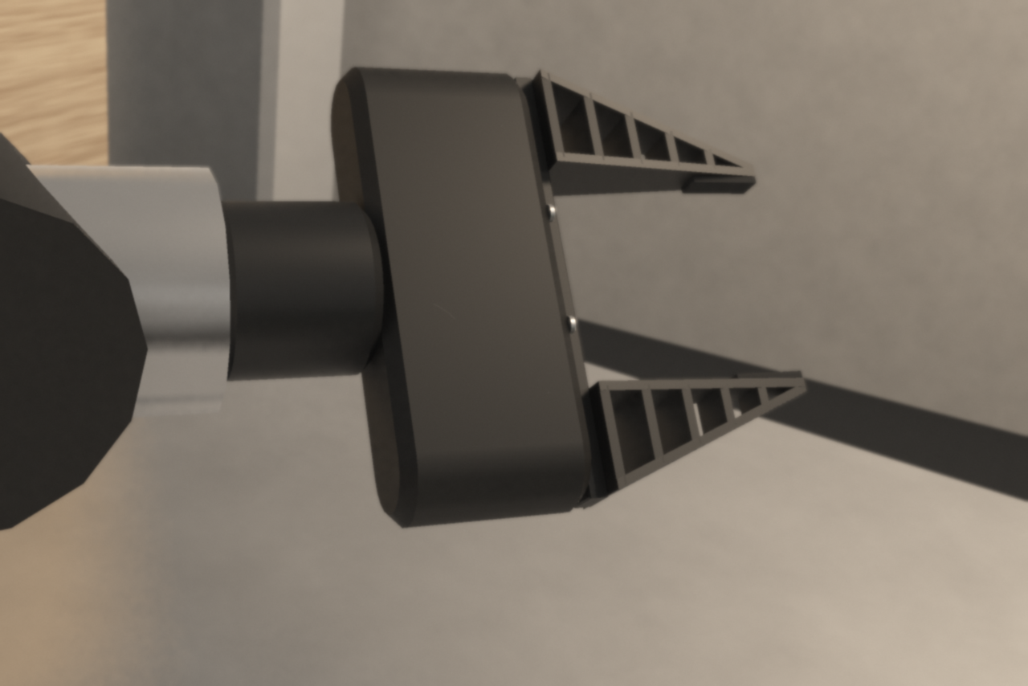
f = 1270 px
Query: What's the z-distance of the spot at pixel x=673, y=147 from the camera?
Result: 39.2 centimeters
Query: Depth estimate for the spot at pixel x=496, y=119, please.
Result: 36.3 centimeters
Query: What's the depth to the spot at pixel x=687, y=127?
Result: 227.1 centimeters
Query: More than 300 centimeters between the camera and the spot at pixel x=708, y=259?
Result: no
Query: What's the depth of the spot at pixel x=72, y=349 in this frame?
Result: 28.6 centimeters
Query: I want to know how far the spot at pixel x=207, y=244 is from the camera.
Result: 30.3 centimeters
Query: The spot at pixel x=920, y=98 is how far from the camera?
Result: 211.1 centimeters
